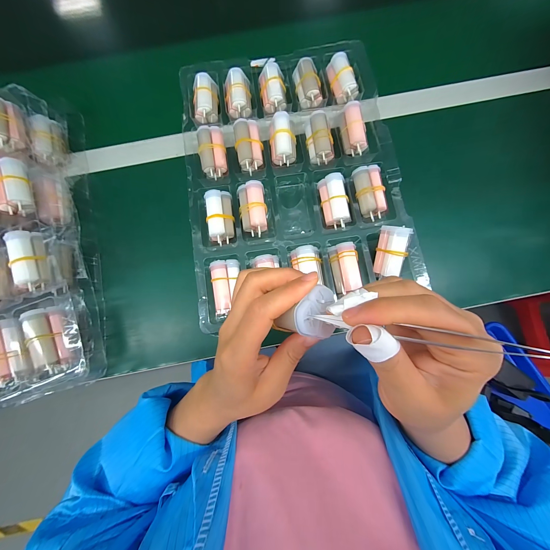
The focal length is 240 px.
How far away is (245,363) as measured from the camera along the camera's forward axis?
159mm

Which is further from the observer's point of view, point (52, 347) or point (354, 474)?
point (52, 347)

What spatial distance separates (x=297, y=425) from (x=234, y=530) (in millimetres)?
84

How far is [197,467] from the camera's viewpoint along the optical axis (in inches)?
7.04

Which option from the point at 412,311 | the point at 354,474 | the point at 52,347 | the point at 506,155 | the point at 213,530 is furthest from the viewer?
the point at 506,155

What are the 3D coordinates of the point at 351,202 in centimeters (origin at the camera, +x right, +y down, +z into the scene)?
(10.3, -9.8, 32.5)

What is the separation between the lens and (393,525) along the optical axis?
157 mm

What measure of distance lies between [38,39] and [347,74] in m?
1.03

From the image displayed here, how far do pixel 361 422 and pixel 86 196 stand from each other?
44.6 centimetres

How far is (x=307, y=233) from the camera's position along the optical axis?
1.097 ft

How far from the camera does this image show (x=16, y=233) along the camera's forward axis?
26.8 cm

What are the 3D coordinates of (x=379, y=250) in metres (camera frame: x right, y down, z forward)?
(0.130, -0.030, 0.298)

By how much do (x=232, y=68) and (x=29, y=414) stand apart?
1638 millimetres

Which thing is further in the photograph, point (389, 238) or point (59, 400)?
point (59, 400)

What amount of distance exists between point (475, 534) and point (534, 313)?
112.0 cm

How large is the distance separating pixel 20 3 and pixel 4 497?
191.6cm

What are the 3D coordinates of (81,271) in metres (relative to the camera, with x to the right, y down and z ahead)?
(-0.233, -0.004, 0.289)

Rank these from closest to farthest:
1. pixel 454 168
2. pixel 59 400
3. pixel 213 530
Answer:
pixel 213 530
pixel 454 168
pixel 59 400

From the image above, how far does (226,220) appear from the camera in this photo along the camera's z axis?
312 millimetres

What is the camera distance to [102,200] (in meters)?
0.35

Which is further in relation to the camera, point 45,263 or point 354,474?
point 45,263

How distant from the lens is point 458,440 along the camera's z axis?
0.19 m

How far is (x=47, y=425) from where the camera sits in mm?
1192
